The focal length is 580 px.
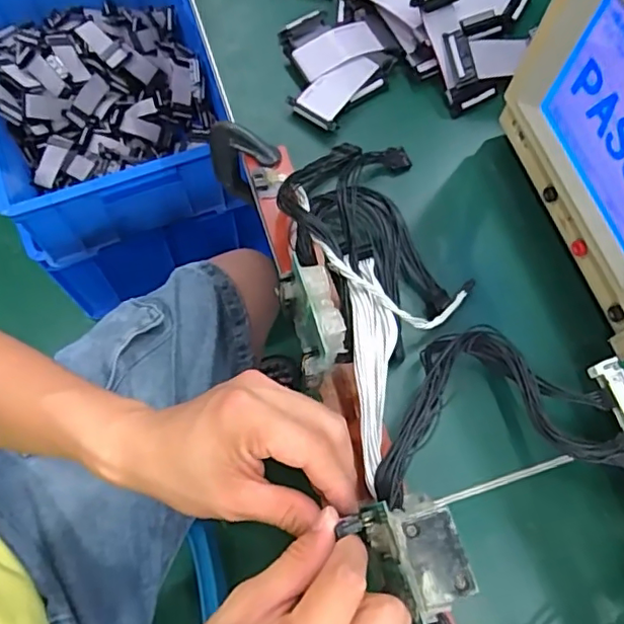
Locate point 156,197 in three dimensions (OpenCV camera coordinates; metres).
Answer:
(-0.223, -0.165, 0.826)

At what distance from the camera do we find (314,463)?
0.973ft

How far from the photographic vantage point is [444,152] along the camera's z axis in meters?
0.442

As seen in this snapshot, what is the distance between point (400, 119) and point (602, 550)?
0.332 m

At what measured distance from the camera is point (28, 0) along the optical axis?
0.959 m

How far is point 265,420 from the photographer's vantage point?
0.294m

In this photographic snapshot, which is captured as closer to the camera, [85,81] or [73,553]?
[73,553]

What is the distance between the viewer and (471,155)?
0.439 meters

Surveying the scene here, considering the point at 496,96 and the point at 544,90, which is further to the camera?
the point at 496,96

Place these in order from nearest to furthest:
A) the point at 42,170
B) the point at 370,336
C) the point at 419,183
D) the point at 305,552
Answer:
the point at 305,552
the point at 370,336
the point at 419,183
the point at 42,170

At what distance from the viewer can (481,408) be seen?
1.232ft

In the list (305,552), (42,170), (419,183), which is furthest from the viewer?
(42,170)

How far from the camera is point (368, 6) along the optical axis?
460mm

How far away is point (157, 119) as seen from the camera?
0.962 meters

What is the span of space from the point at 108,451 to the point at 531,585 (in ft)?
0.844

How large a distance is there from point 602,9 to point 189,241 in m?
0.754

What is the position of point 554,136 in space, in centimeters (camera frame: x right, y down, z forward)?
(16.1, -11.7, 38.2)

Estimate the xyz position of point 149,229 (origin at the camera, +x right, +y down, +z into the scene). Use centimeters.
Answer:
(-25.7, -13.1, 91.0)

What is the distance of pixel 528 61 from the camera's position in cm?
36.8

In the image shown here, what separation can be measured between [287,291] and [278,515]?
12.3cm

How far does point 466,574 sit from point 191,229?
2.548 ft

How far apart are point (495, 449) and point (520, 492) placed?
0.095 feet

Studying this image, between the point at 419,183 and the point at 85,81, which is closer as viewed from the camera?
the point at 419,183
